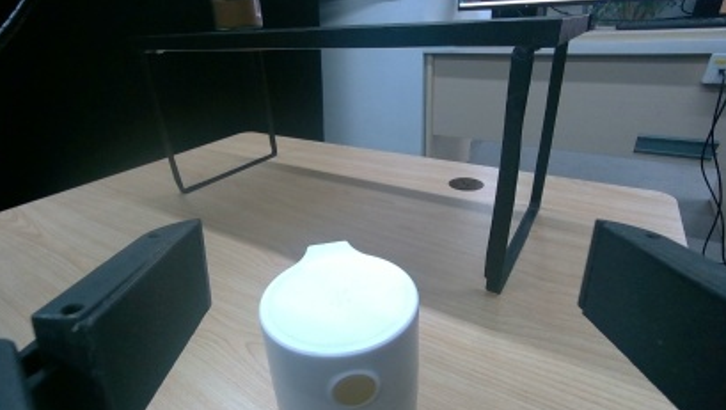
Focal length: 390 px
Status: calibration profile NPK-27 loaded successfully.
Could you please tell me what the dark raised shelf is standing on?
The dark raised shelf is standing on a light wood-coloured table.

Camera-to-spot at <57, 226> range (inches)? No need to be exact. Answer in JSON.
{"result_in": 24}

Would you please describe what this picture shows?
A white cylindrical container with a lid sits between two dark gripper jaws at a light wood-coloured table, with a dark metal-legged shelf behind it.

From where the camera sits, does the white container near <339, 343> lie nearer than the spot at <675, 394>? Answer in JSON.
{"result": false}

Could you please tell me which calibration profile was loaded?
The calibration profile that was loaded is NPK-27.

